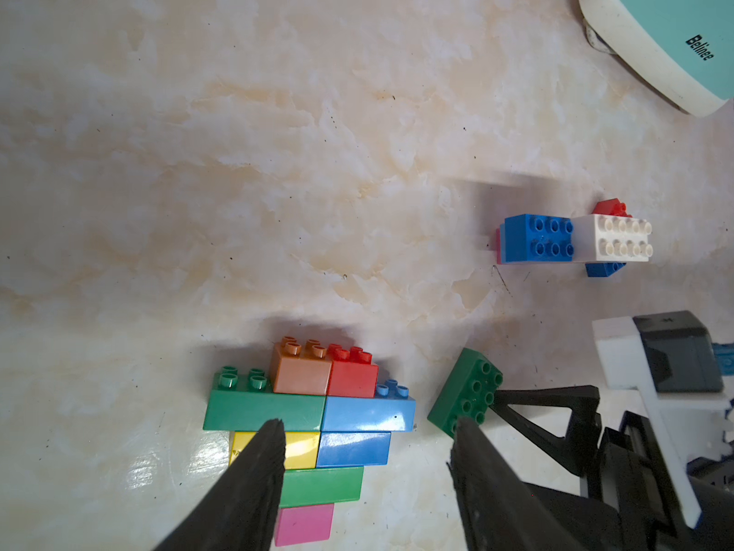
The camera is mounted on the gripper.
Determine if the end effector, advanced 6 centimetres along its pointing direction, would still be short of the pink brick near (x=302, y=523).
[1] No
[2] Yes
1
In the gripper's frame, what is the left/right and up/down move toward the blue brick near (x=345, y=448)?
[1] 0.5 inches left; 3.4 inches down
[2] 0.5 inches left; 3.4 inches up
1
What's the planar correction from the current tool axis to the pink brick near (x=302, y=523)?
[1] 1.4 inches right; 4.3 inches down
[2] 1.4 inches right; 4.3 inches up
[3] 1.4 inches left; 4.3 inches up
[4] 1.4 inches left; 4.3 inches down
4
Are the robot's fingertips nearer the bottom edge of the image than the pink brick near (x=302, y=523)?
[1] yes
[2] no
2
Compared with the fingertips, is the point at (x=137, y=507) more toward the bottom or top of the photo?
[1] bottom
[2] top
1
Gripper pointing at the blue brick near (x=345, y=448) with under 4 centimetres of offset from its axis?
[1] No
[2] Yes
1
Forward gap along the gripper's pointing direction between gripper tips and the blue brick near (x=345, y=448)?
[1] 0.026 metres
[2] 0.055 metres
2
